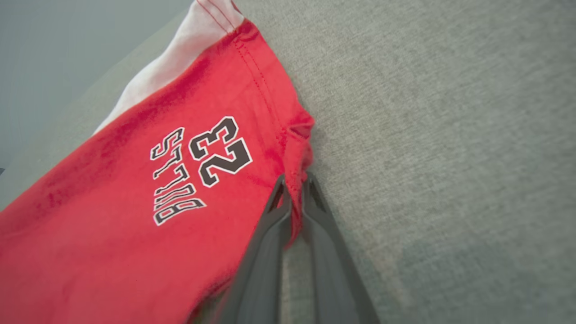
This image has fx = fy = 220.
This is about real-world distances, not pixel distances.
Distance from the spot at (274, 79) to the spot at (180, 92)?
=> 7 centimetres
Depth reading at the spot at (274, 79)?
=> 12 centimetres
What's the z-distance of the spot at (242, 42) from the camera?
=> 14 centimetres
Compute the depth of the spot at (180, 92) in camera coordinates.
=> 14 centimetres
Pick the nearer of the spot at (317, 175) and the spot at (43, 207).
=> the spot at (317, 175)
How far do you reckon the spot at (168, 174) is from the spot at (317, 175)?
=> 9 centimetres
